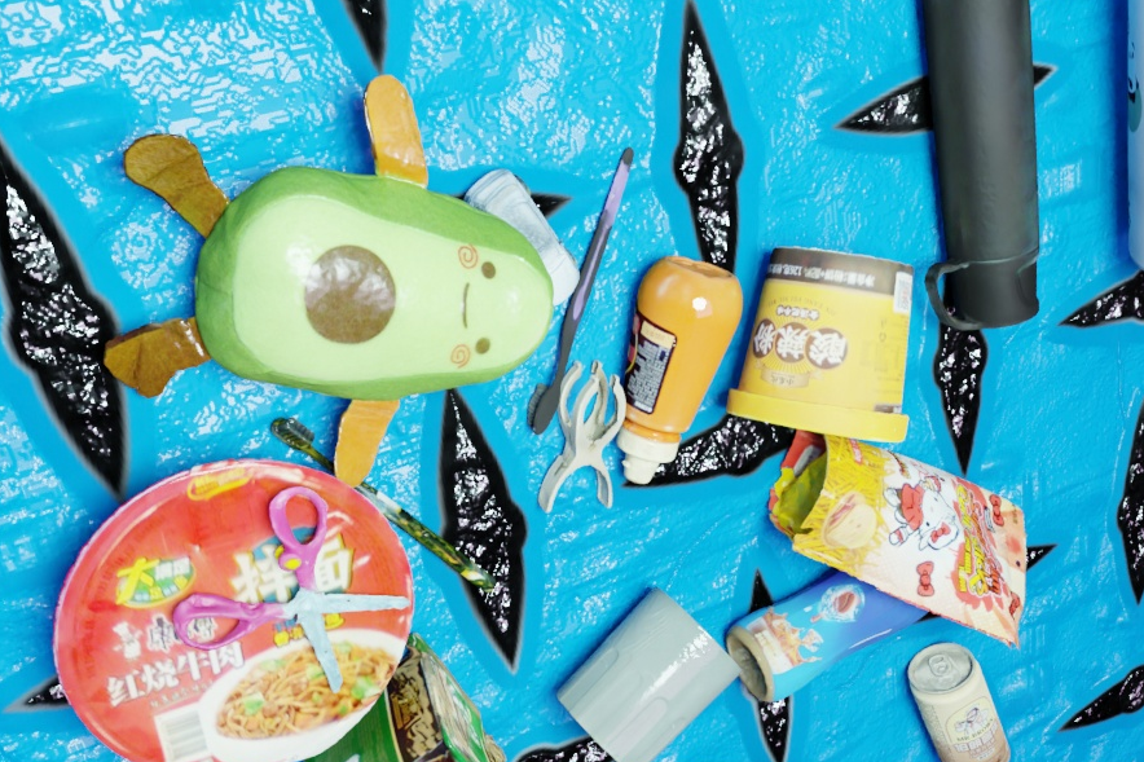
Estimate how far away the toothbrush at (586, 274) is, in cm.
74.7
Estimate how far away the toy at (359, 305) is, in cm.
64.1
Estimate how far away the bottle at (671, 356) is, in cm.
76.6
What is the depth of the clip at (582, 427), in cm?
76.8
